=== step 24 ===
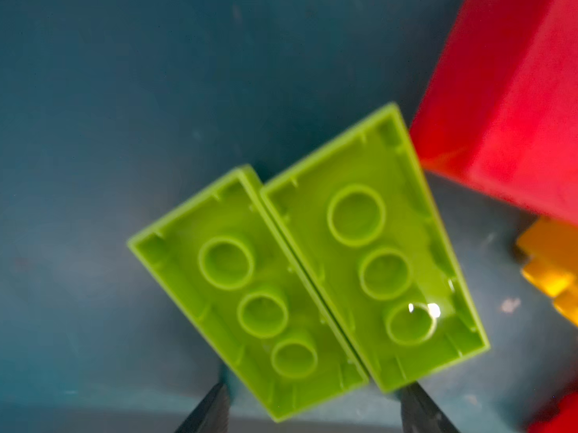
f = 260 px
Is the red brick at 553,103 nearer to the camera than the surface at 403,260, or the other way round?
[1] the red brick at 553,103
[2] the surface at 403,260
[1]
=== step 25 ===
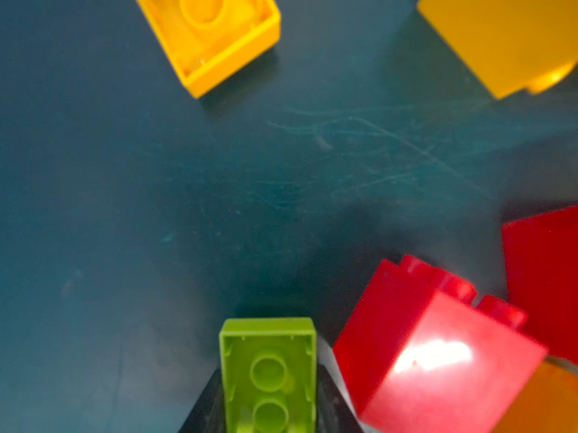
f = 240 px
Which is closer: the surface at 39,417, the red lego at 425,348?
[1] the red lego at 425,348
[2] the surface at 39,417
[1]
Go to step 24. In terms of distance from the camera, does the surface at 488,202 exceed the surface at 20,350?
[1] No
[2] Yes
[1]
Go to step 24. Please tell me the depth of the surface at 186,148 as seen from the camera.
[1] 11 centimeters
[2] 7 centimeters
[2]
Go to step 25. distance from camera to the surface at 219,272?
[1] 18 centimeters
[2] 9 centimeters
[2]
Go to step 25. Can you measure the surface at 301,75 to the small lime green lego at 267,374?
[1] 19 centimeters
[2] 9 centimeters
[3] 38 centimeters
[2]
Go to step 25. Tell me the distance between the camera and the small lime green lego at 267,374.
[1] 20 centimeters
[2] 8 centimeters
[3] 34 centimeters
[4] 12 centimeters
[2]
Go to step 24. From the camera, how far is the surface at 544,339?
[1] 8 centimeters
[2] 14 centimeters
[1]
